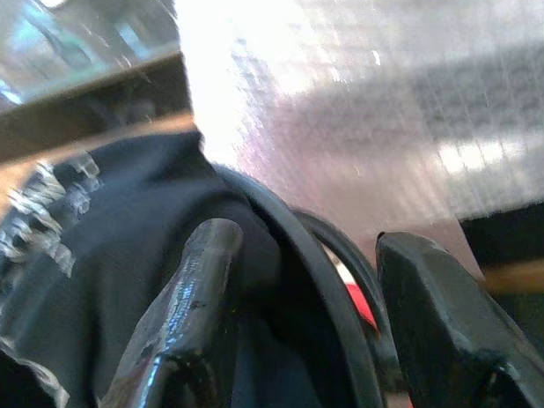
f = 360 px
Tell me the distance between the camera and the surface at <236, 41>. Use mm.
167 mm.
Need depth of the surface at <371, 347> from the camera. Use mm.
130 mm.
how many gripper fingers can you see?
two
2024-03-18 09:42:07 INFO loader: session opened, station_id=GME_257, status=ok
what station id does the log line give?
the station id is GME_257.
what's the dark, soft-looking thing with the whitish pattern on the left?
a piece of printed fabric, maybe clothing
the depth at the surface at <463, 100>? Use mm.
162 mm.
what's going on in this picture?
a close-up from a gripper with two black fingers over some dark fabric with a pale print, next to a shiny silvery surface.
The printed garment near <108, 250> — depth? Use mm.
121 mm.
